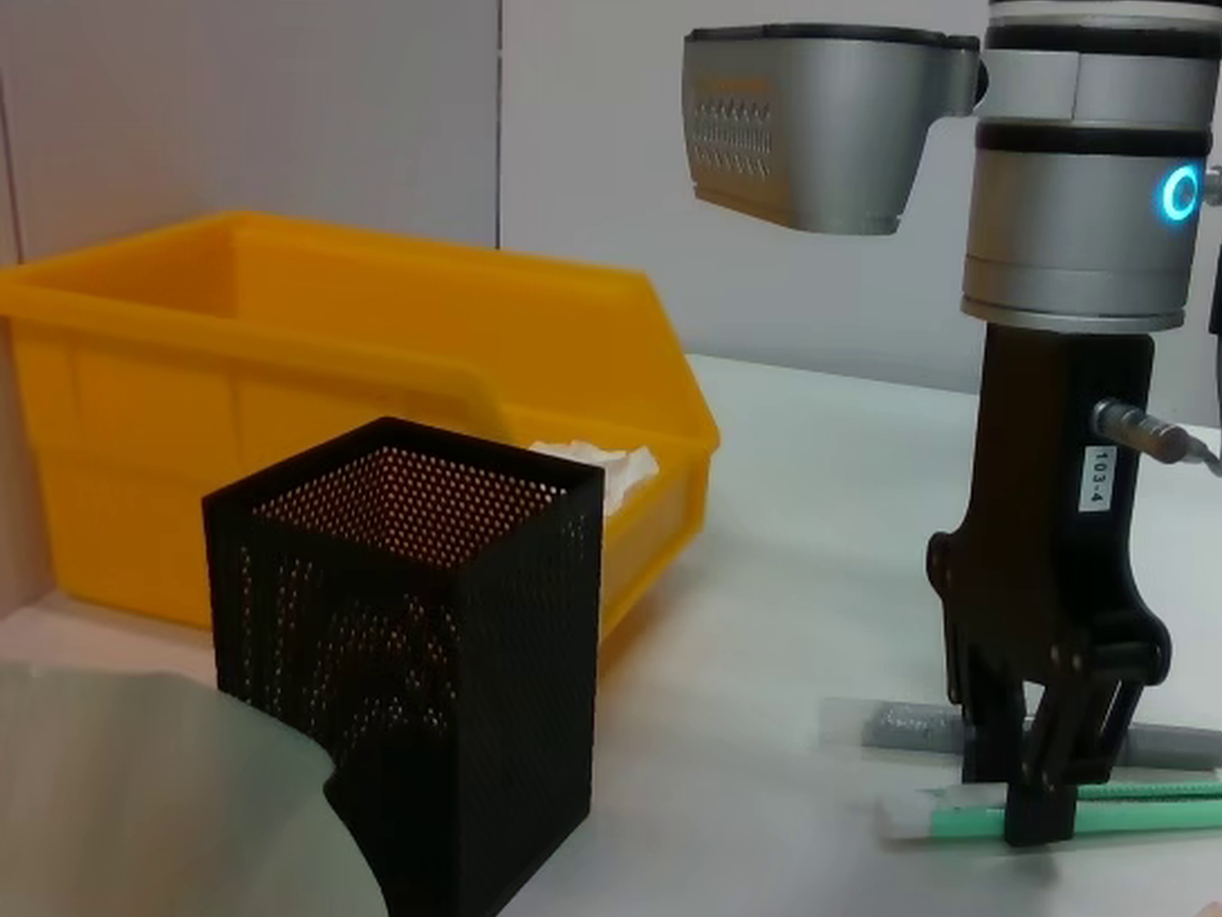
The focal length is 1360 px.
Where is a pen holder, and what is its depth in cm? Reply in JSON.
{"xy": [415, 678], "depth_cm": 31.5}
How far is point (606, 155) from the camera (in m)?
0.82
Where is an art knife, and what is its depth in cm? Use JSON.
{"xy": [1167, 803], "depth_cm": 41.5}
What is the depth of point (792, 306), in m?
0.83
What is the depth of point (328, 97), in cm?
63.6
